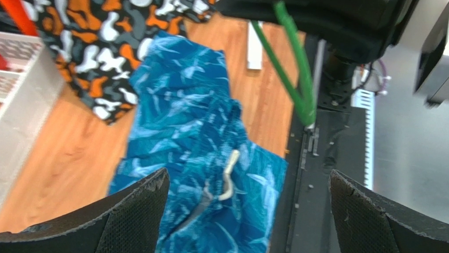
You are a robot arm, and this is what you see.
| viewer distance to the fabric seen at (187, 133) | 49 centimetres |
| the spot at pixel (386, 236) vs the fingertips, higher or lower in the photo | lower |
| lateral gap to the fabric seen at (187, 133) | left by 11 centimetres |
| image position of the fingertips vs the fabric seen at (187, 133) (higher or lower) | lower |
